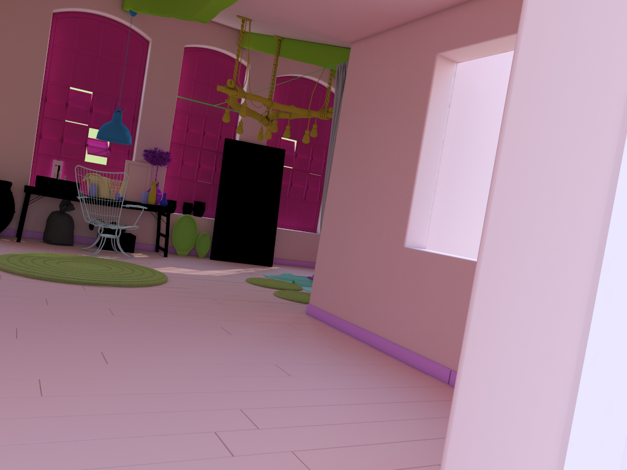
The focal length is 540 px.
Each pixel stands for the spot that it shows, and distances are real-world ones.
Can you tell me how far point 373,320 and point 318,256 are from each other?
121 cm

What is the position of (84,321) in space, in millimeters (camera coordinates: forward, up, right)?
(4097, -606, -1730)

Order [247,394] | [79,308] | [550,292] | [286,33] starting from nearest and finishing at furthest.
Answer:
1. [550,292]
2. [247,394]
3. [79,308]
4. [286,33]

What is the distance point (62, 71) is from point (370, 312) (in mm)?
6742

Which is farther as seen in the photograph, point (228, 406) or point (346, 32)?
point (346, 32)

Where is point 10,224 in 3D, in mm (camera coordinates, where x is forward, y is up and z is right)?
(8362, 252, -4663)

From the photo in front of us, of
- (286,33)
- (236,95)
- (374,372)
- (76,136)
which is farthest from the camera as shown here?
(76,136)

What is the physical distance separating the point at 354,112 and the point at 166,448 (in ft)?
13.3

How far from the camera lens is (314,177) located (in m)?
11.1

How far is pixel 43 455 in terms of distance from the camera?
2.07 meters

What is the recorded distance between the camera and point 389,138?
4973 millimetres

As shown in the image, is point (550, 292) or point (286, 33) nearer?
point (550, 292)

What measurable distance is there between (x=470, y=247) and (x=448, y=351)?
55.0 inches

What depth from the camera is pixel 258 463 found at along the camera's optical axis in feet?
7.48

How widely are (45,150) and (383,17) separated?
621 centimetres

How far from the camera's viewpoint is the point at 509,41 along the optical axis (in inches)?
157

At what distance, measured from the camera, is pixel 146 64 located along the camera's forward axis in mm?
9177

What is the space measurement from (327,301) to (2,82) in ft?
20.2

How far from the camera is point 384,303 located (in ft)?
15.6

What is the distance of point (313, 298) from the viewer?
19.1 ft

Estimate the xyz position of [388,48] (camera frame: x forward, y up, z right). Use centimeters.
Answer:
(516, 184, 71)

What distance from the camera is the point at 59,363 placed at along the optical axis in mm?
3108
